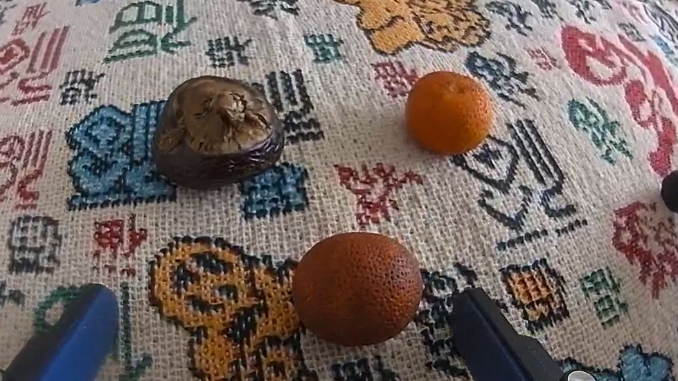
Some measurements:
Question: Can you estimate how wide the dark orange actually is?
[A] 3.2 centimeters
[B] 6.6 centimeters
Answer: A

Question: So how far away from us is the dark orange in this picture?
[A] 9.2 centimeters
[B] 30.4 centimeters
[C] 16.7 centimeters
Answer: A

